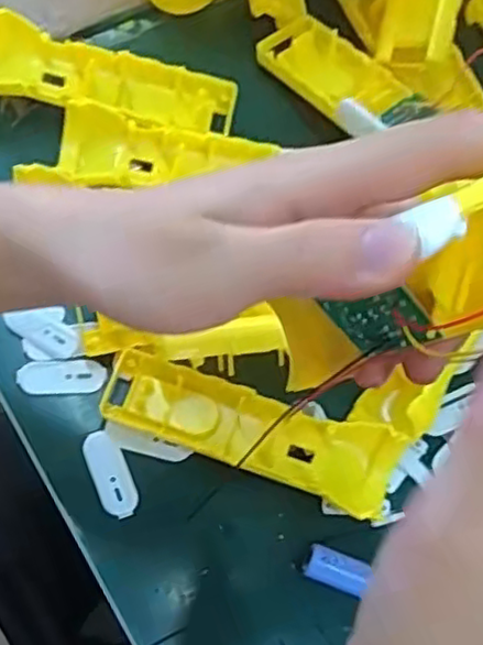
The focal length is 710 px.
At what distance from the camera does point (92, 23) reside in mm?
508

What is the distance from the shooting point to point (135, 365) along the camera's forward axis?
40.4 centimetres

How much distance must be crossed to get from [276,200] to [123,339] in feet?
0.718

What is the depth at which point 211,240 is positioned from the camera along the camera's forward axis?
8.09 inches

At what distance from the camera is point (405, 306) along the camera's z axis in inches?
8.50

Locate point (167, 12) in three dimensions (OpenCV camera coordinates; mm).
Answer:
(-55, -197, 518)

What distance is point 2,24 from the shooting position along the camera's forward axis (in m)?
0.467

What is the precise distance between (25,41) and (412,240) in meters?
0.362

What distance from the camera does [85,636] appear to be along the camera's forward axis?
17.01 inches

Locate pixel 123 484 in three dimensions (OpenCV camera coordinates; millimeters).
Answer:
(-66, 91, 381)

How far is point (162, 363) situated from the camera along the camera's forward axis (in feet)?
1.307

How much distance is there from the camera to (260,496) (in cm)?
39.5

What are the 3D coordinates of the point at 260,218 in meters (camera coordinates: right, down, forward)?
(0.003, -0.026, 0.207)

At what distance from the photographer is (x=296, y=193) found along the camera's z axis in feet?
0.676
